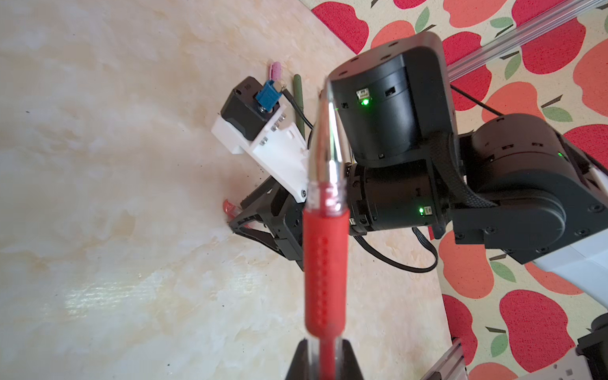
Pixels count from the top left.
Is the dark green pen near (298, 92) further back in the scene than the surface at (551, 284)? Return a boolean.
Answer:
False
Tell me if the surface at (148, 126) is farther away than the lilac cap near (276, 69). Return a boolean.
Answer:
False
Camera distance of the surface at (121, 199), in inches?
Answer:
9 inches
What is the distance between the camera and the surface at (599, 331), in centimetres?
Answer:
25 centimetres
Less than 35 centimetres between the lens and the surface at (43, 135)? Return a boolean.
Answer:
True
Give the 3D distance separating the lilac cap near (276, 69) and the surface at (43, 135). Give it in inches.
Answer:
11 inches
